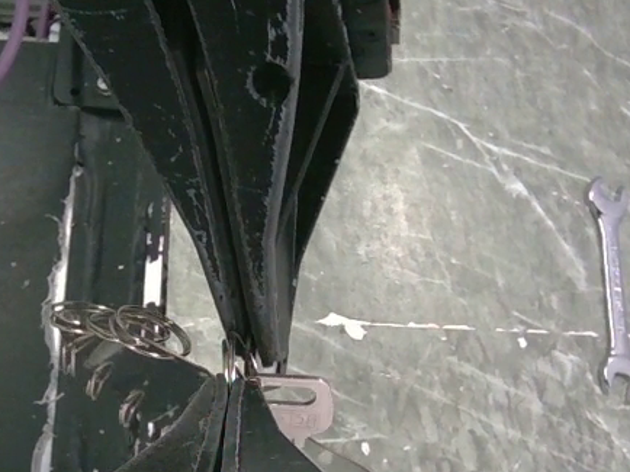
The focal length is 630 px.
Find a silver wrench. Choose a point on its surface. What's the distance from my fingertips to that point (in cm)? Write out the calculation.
Where the fingertips would meet: at (233, 393), depth ≈ 14.9 cm
Silver wrench: at (607, 201), depth ≈ 49.0 cm
Ahead = object depth - fingertip depth = 49.0 - 14.9 = 34.1 cm
Right of the fingertips ≈ 27.9 cm
Down from the fingertips ≈ -10.7 cm
Total distance = √(ahead² + right² + down²) = √(34.1² + 27.9² + (-10.7)²) = 45.3 cm
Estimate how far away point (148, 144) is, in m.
0.14
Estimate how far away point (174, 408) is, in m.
0.40
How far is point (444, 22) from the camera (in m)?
0.51
